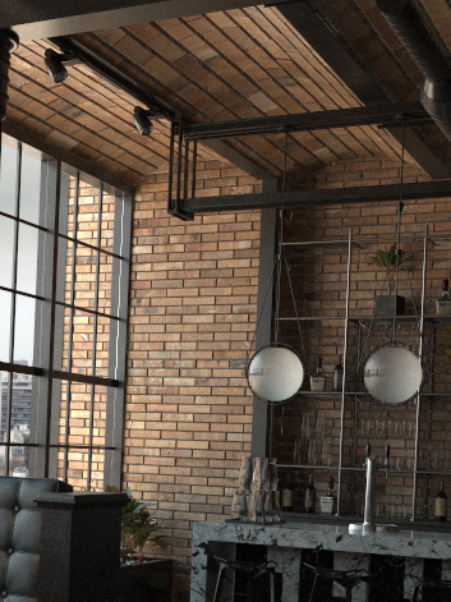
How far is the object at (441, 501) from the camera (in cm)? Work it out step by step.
Opposite edges: (441, 482), (441, 521)
Physical size ≈ 29.0 cm
Apparent size = 521 − 482 = 39 px
Focal length ≈ 1130 px
Distance = focal length × physical size ÷ apparent size = 1130 × 29.0 ÷ 39 = 840.3 cm
